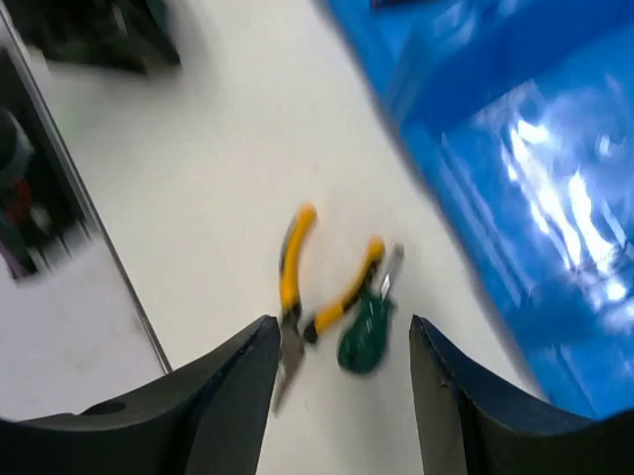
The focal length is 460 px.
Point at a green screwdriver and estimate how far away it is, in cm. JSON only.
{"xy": [364, 344], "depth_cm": 31.6}
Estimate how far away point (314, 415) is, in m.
0.361
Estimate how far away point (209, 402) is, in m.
0.082
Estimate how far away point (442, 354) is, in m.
0.108
